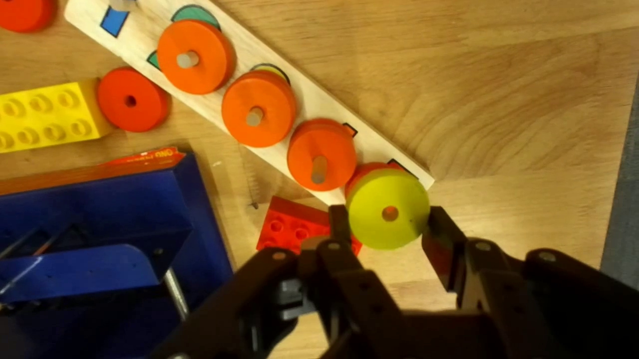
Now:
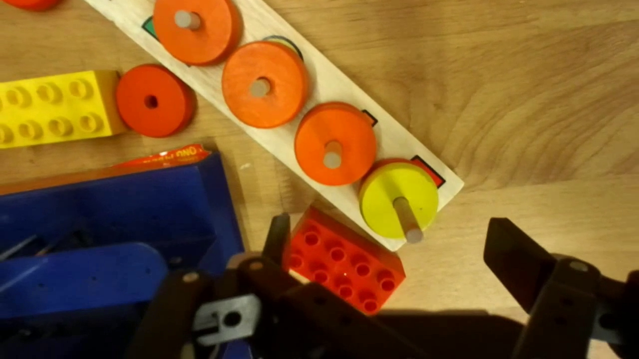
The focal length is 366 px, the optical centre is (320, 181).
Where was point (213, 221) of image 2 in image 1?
[190, 215]
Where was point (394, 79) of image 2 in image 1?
[343, 89]
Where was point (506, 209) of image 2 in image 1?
[444, 198]
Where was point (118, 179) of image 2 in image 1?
[105, 181]
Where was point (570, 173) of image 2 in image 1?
[496, 168]
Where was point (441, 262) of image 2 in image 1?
hidden
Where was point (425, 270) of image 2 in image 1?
[376, 249]
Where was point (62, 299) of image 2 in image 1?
[66, 286]
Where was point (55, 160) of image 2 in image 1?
[48, 159]
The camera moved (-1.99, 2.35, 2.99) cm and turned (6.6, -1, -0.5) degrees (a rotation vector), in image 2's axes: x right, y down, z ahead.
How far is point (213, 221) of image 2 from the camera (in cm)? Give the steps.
Match in image 1: (190, 215)
Lens distortion: small
With the camera's turn undone = (190, 215) rotated by (-6.6, 1, 0.5) degrees = (194, 257)
Parallax in y = 257 - 221 = 36 px
Pixels from centre = 257 - 181 = 76 px
Depth = (focal length × move down - pixels from centre × move ahead) / parallax = (366 × 2.35 - 76 × 2.99) / 36 = (860.1 - 227.24) / 36 = 632.86 / 36 = 17.6 cm
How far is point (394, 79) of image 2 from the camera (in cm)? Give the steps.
Match in image 1: (343, 89)
Lens distortion: small
With the camera's turn undone = (343, 89) rotated by (-6.6, 1, 0.5) degrees = (349, 133)
Parallax in y = 133 - 79 = 54 px
Pixels from centre = 133 - 181 = -48 px
Depth = (focal length × move down - pixels from centre × move ahead) / parallax = (366 × 2.35 - (-48) × 2.99) / 54 = (860.1 - (-143.52)) / 54 = 1003.62 / 54 = 18.6 cm
